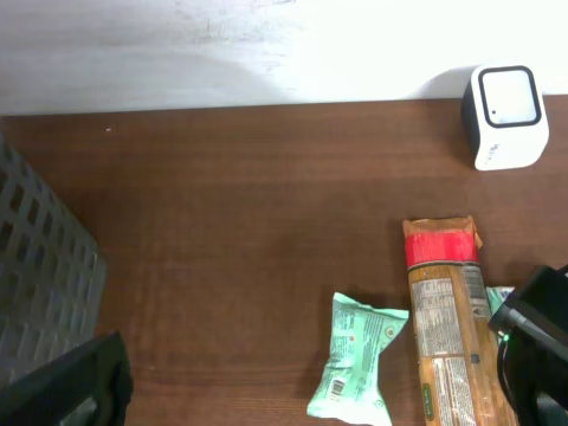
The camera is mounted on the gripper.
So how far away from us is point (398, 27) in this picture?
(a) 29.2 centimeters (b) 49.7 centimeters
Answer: b
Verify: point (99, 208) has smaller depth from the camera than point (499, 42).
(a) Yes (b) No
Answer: b
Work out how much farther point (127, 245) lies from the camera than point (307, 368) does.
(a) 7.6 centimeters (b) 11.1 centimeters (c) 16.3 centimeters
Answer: b
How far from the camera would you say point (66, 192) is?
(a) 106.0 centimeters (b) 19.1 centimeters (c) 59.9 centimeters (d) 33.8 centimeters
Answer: c
